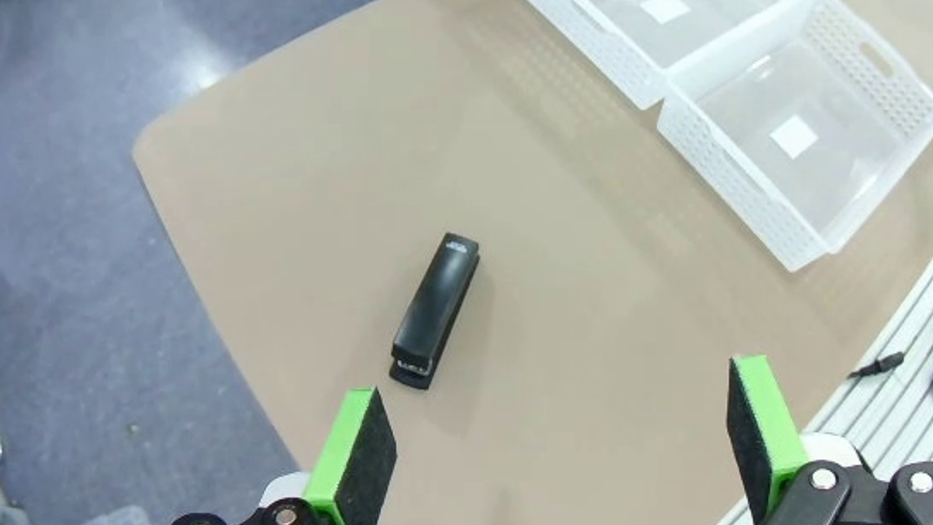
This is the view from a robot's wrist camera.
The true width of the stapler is 3cm.
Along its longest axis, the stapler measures 12cm.
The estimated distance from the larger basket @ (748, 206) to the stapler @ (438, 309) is 29cm.
